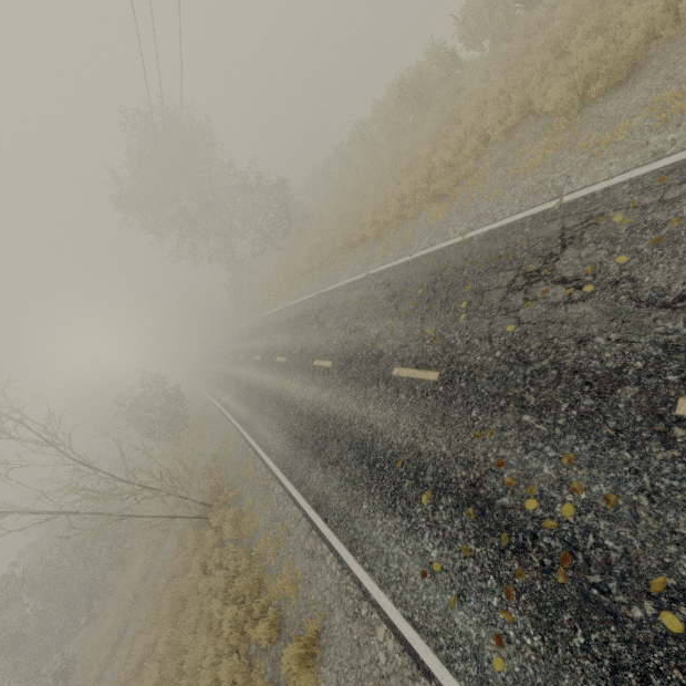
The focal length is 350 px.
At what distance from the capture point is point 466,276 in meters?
7.44

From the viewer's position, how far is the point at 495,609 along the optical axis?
3938mm

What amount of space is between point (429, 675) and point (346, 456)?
4031 millimetres

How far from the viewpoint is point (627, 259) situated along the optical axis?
4.59 meters

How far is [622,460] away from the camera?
3558 mm

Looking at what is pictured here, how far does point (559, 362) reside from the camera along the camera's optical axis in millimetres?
4654

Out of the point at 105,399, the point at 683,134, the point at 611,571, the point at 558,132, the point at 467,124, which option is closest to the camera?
the point at 611,571

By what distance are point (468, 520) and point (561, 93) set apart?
834 cm

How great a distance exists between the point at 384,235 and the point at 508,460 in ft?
35.0

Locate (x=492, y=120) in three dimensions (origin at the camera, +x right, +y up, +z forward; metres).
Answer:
(4.26, 6.33, 10.01)

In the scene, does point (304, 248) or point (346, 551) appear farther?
point (304, 248)

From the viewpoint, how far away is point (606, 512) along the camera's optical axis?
11.4 ft

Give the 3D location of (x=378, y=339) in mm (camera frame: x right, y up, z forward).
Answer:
(941, 100, 9231)

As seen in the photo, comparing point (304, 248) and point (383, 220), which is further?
point (304, 248)

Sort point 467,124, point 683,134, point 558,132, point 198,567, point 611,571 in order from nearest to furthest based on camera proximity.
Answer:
1. point 611,571
2. point 683,134
3. point 558,132
4. point 467,124
5. point 198,567

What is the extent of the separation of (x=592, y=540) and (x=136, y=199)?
3173 centimetres

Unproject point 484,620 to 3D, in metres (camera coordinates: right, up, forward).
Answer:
(1.60, -3.14, 3.98)

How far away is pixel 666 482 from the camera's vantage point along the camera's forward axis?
3197 mm

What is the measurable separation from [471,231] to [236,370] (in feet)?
65.1

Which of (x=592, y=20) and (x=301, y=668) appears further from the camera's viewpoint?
(x=592, y=20)

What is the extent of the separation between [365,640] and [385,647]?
48 centimetres

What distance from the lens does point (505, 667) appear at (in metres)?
3.62
